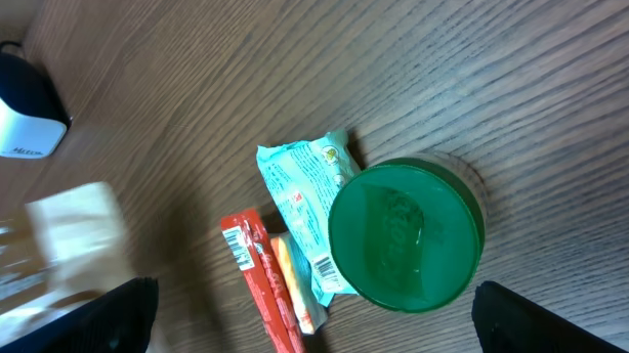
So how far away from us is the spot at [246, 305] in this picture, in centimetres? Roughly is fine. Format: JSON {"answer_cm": 31}
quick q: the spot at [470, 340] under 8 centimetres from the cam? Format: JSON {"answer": false}
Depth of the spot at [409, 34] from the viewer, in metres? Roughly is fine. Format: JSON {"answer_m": 0.21}
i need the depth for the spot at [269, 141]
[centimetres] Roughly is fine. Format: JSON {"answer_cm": 27}
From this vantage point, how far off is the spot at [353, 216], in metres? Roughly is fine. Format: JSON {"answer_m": 0.15}
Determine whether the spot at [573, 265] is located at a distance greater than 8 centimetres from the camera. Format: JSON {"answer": true}
